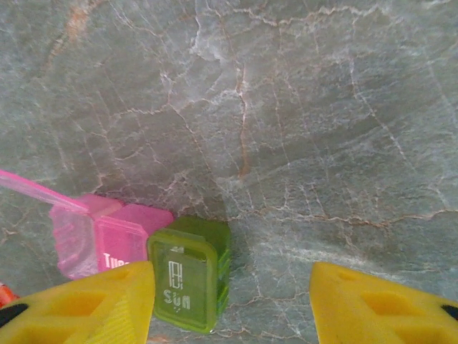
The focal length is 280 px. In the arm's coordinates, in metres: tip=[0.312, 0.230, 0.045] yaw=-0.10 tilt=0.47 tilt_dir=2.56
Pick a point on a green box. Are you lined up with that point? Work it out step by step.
Green box: at (187, 275)
Spot straight below the gripper: (258, 239)
Offset right in the picture ≈ -0.019 m
Offset up in the picture ≈ -0.007 m
Picture right, in the arm's axes = (cos(yaw), sin(yaw)) = (cos(-0.10), sin(-0.10)) = (0.995, -0.100)
Picture up, in the arm's axes = (-sin(yaw), cos(yaw)) = (0.100, 0.995)
Move = offset right × picture right + offset up × picture up = -0.019 × (0.995, -0.100) + (-0.007) × (0.100, 0.995) = (-0.020, -0.005) m
Target = tip + move = (0.312, 0.230) + (-0.020, -0.005) = (0.292, 0.225) m
Distance to move = √((-0.020)² + (-0.005)²) = 0.021 m
Lined up (within 0.02 m)? 0.021 ≥ 0.02, so no
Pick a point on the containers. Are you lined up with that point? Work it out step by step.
Containers: at (108, 240)
Spot straight below the gripper: (258, 239)
Offset right in the picture ≈ -0.058 m
Offset up in the picture ≈ 0.000 m
Picture right, in the arm's axes = (cos(yaw), sin(yaw)) = (cos(-0.10), sin(-0.10)) = (0.995, -0.100)
Picture up, in the arm's axes = (-sin(yaw), cos(yaw)) = (0.100, 0.995)
Move = offset right × picture right + offset up × picture up = -0.058 × (0.995, -0.100) + 0.000 × (0.100, 0.995) = (-0.058, 0.006) m
Target = tip + move = (0.312, 0.230) + (-0.058, 0.006) = (0.254, 0.236) m
Distance to move = √((-0.058)² + 0.006²) = 0.058 m
Lined up (within 0.02 m)? 0.058 ≥ 0.02, so no
